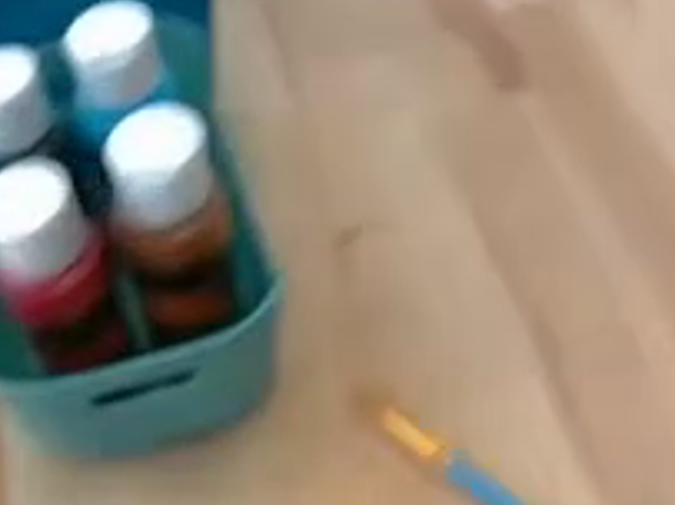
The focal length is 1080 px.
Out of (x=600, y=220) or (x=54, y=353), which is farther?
(x=600, y=220)

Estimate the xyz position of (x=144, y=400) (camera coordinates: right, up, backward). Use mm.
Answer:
(-58, -44, -324)

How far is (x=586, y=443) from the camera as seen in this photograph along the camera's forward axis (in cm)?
35.0

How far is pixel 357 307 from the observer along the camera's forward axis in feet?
1.276

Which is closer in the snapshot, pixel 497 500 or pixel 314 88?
pixel 497 500

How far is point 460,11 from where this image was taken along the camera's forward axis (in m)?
0.485

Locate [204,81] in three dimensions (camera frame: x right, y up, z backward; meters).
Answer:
(-0.050, 0.064, -0.413)

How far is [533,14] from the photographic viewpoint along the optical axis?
0.480 meters

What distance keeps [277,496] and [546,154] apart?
0.550 ft

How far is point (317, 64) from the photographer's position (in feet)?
1.551

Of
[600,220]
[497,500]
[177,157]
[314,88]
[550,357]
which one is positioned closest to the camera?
[177,157]

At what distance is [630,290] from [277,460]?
12.8 centimetres

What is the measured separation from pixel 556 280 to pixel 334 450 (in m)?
0.097

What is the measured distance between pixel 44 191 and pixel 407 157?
175 millimetres

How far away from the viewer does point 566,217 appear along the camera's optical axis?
40.9 centimetres

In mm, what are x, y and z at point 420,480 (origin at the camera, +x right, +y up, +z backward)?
(25, -70, -343)

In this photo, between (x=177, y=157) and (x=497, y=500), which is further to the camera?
(x=497, y=500)

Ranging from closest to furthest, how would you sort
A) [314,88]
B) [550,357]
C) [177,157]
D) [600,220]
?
[177,157], [550,357], [600,220], [314,88]

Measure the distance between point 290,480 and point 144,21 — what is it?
0.492ft

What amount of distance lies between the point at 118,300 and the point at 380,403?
93 millimetres

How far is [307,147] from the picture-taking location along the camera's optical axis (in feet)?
1.446

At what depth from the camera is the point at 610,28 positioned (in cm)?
47.0

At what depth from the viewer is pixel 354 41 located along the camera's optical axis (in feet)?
1.574
